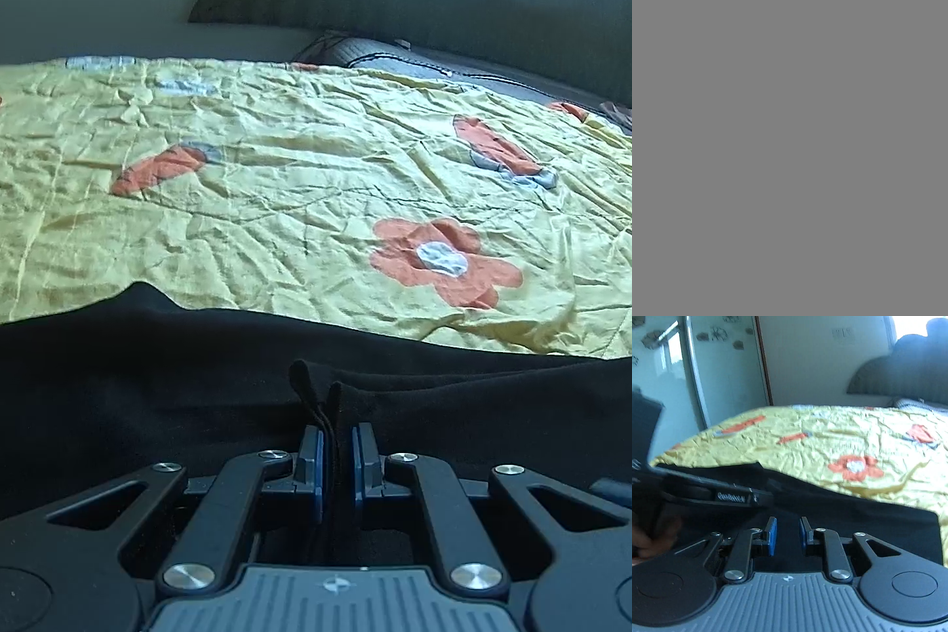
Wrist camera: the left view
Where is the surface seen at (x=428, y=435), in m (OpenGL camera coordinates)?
(0.041, -0.043, -0.171)

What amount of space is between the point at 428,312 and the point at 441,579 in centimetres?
19.9

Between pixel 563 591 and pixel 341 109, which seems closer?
pixel 563 591

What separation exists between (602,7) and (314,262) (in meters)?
1.81

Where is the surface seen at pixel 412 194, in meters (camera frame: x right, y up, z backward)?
(0.074, 0.094, -0.365)

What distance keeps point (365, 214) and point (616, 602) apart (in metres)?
0.30

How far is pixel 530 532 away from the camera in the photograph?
7.0 cm

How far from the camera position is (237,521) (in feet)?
0.24

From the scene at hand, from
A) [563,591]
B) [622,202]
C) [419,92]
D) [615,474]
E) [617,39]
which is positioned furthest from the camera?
[617,39]

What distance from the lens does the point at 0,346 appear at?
16.3cm

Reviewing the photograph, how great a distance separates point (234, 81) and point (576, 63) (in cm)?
149.3

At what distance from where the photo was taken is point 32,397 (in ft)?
0.51

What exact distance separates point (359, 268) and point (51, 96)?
16.70 inches

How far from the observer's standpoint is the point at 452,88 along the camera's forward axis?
73.1cm

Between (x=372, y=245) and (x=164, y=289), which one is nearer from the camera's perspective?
(x=164, y=289)

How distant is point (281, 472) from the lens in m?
0.10

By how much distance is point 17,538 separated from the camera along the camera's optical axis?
0.203ft

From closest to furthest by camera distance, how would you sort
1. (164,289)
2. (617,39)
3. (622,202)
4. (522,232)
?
(164,289) → (522,232) → (622,202) → (617,39)

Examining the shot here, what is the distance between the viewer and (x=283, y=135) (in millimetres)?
396

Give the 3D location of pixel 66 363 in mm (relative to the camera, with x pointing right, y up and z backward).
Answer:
(-95, -18, -169)

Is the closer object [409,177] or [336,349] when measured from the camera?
[336,349]

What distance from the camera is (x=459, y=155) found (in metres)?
0.44

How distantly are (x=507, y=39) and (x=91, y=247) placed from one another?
1624 millimetres
